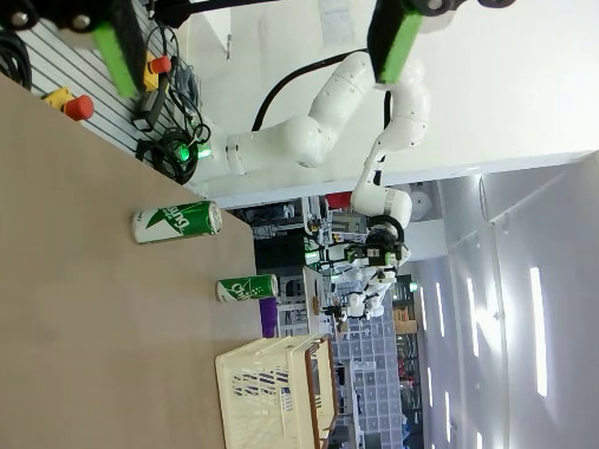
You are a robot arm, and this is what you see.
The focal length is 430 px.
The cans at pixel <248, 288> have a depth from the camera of 0.94 m.
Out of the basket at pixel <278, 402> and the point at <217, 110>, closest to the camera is the basket at pixel <278, 402>.
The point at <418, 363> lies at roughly 6.58 m from the camera.
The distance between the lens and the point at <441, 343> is 6.11 m.
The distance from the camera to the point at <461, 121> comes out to 1.96 m.
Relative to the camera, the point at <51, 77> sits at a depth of 0.61 m.
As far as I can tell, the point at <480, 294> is 4.34 m from the camera.
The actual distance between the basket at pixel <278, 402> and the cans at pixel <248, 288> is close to 0.26 m.
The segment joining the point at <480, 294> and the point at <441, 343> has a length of 2.06 m.
